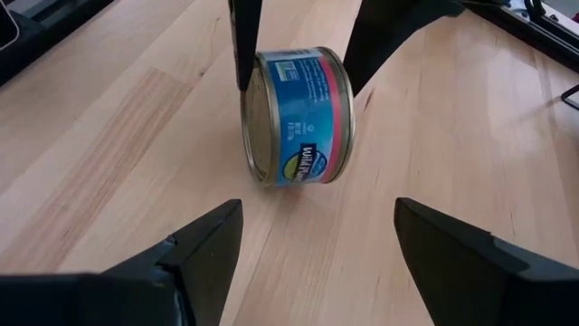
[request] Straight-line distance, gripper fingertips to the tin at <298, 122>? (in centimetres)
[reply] 4.9 cm.
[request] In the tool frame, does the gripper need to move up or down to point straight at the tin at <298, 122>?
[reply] Up.
